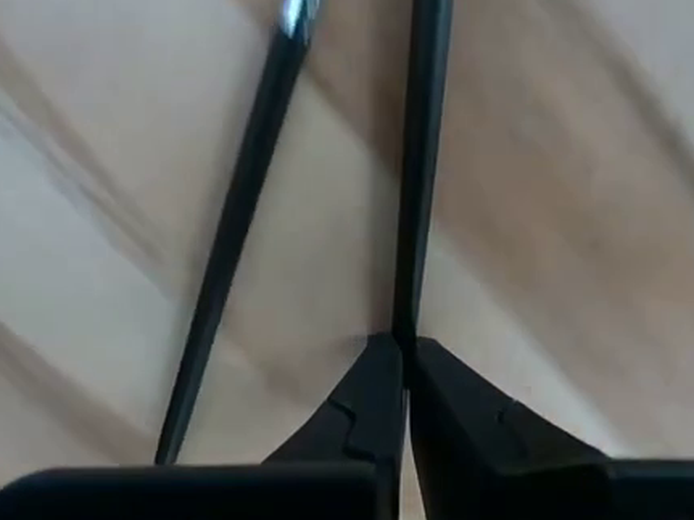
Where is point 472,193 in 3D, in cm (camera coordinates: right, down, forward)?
(1.9, -1.0, 7.9)

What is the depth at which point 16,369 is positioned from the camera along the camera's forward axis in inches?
3.50

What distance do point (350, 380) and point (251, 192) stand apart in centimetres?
3.3

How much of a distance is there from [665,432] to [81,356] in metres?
0.106

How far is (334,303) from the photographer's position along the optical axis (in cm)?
8.5

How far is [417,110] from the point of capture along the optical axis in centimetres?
7.3

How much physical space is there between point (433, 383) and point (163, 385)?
0.046 m

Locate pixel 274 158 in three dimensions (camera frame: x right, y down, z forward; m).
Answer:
(-0.010, -0.015, 0.077)

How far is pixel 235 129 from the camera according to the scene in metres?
0.075

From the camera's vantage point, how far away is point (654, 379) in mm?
91

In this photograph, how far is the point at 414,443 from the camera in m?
0.092

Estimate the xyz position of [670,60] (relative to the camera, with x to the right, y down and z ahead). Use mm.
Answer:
(45, -28, 72)

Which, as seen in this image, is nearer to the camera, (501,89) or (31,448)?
(501,89)

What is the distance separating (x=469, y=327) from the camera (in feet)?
0.286

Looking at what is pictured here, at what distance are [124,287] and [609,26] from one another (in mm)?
81

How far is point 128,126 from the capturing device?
0.074 m

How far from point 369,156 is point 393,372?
0.034 meters

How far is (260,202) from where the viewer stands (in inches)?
3.10

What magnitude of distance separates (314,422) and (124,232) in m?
0.041
